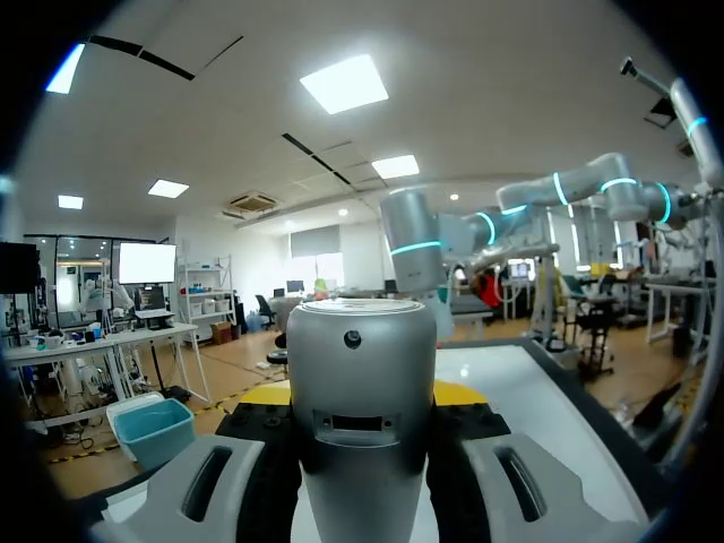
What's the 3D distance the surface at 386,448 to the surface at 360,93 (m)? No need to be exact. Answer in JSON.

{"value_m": 2.2}

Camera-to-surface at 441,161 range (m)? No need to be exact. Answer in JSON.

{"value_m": 3.1}

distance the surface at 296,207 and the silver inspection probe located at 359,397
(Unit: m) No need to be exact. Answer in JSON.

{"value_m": 4.9}

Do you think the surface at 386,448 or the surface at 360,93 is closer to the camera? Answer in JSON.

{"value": "surface at 386,448"}

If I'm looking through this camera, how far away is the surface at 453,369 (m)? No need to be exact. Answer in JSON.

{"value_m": 0.6}

